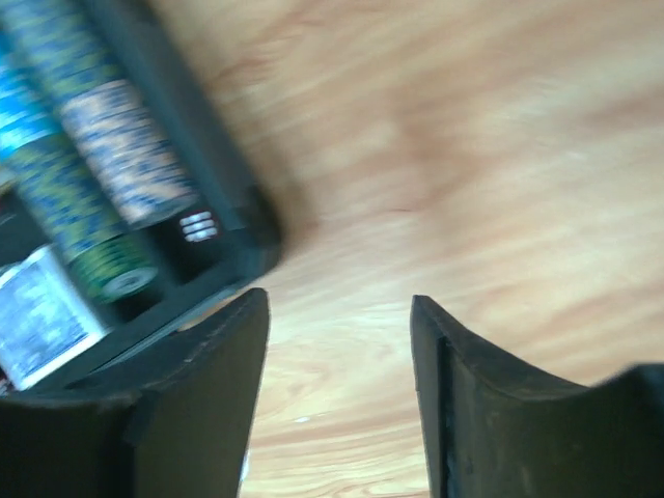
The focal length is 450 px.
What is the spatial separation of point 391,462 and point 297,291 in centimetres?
13.2

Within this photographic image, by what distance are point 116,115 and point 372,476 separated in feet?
0.89

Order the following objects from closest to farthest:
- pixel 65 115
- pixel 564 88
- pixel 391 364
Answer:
pixel 564 88
pixel 65 115
pixel 391 364

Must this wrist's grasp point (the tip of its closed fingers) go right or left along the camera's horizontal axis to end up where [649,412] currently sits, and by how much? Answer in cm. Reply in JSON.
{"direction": "right", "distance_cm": 2.2}

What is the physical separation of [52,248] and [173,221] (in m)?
0.08

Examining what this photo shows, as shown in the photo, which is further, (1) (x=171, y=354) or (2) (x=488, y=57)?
(2) (x=488, y=57)

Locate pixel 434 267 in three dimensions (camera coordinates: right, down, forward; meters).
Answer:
(0.060, 0.011, 0.256)

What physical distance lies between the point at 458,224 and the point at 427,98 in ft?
0.23

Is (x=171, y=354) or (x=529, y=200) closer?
(x=171, y=354)

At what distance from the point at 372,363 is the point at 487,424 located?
228 mm

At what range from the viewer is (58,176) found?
24.9cm

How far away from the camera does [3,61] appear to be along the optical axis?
250 millimetres

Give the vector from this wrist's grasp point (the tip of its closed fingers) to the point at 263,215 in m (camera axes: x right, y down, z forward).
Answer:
(-0.041, -0.036, 0.106)

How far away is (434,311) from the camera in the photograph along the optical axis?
0.12 m

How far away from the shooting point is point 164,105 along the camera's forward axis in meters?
0.23

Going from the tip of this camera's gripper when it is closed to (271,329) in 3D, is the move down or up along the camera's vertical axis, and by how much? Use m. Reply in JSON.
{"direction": "down", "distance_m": 0.037}

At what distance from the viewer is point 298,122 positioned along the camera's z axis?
0.867ft

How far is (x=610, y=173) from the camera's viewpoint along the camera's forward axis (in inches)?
8.48

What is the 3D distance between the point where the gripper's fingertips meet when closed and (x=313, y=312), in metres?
0.14

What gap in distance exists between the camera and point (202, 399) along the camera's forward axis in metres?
0.09

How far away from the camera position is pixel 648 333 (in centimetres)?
22.5

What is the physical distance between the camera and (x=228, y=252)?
0.788 feet

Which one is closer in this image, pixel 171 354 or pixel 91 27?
pixel 171 354

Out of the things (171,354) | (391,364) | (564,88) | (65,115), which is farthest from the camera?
(391,364)

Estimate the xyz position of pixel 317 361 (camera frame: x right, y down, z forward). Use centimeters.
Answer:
(-0.9, 7.5, 29.7)

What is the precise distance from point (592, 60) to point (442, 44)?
0.07 meters

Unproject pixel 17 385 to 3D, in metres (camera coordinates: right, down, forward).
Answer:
(-0.214, 0.093, 0.313)
